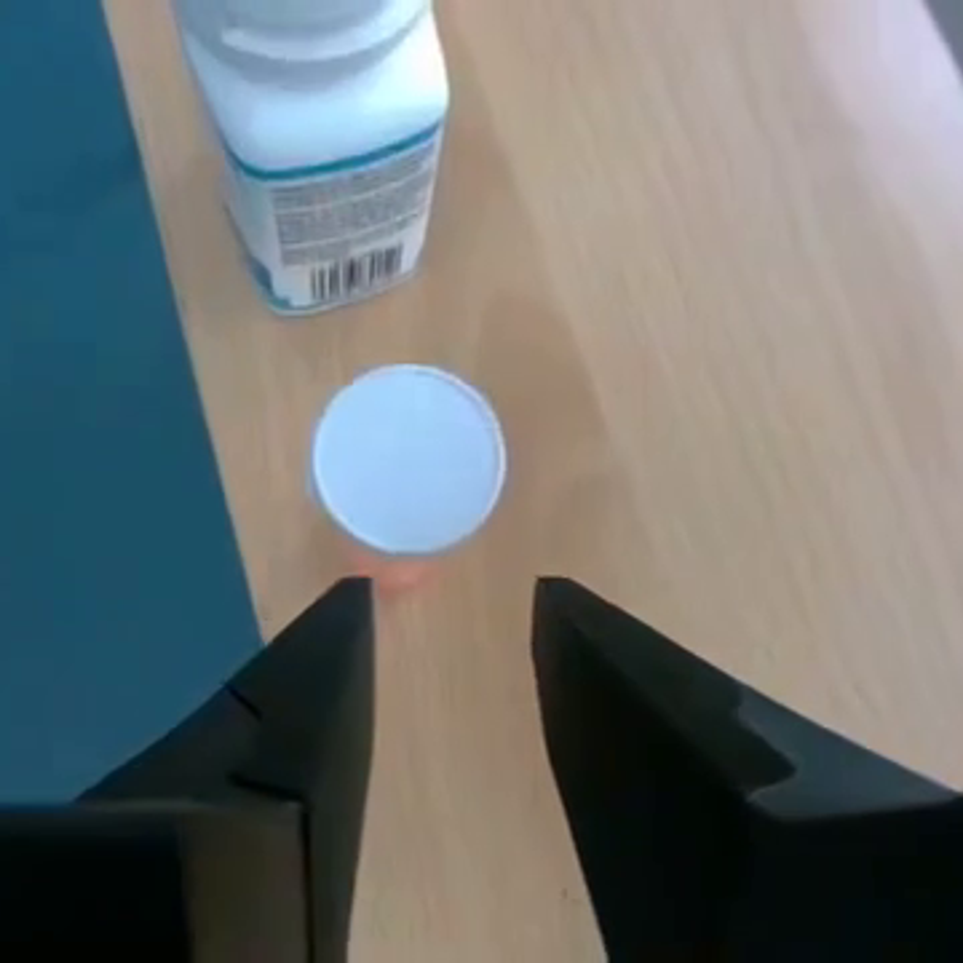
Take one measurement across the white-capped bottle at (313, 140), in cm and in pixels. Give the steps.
Actual size ≈ 3.5 cm
Endpoints: (227, 160), (446, 110)
Size in pixels = √((446 − 227)² + (160 − 110)²) = 225 px
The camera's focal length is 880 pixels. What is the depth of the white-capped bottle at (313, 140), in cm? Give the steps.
Depth = focal length × actual size ÷ size in pixels = 880 × 3.5 ÷ 225 = 13.7 cm
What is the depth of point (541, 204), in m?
0.198
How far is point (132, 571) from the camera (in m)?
0.319
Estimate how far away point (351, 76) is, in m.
0.126
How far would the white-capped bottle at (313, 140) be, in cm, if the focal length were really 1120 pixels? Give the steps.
Depth = focal length × actual size ÷ size in pixels = 1120 × 3.5 ÷ 225 = 17.4 cm
